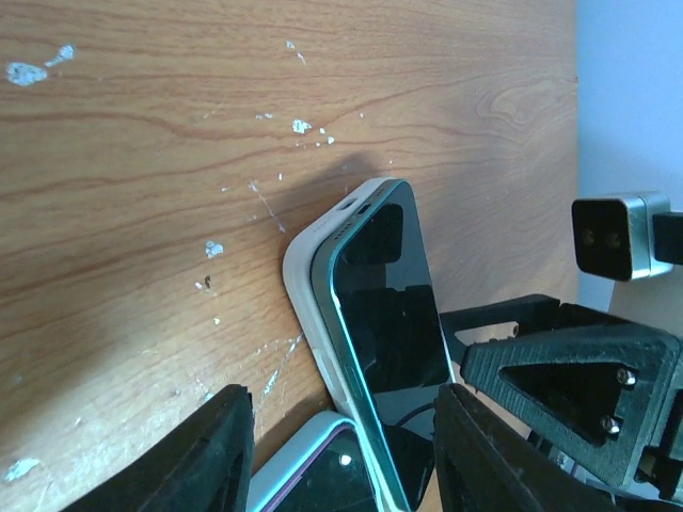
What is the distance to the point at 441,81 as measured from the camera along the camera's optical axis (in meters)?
0.231

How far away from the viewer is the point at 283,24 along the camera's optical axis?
0.462 ft

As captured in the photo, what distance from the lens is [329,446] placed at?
0.493ft

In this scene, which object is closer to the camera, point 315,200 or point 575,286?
point 315,200

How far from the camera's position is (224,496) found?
0.259ft

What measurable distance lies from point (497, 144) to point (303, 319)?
22.6cm

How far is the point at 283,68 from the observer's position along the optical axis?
142mm

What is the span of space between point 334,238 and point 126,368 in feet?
0.234

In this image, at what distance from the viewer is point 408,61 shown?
203 mm

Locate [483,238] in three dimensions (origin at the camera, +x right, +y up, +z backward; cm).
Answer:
(10.2, 1.3, -29.2)

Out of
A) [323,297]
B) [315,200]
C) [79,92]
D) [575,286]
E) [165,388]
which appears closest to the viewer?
[79,92]

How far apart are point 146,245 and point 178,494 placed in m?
0.069

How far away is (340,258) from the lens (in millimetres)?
135

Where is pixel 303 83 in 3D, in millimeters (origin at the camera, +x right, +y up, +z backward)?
(-12, 62, -150)

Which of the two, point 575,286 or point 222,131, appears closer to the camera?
point 222,131

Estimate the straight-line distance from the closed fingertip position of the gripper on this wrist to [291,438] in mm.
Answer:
64

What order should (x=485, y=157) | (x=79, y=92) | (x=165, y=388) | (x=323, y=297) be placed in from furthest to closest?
(x=485, y=157)
(x=323, y=297)
(x=165, y=388)
(x=79, y=92)

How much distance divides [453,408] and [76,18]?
118 millimetres

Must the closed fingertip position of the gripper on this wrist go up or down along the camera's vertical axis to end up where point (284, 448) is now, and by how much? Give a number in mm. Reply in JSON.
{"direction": "down", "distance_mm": 32}

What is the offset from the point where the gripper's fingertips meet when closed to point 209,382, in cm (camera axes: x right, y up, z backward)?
(-4.0, -0.3, -3.1)

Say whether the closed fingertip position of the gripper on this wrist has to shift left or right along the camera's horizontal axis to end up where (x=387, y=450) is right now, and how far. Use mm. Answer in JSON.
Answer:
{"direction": "right", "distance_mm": 18}

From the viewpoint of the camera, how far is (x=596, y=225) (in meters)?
0.214

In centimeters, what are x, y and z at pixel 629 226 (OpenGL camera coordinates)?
(13.7, 1.4, -19.4)

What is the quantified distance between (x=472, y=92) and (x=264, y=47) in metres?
0.173

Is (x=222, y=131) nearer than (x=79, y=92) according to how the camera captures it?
No

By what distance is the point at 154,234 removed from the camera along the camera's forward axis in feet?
0.362

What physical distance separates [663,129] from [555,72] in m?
0.188
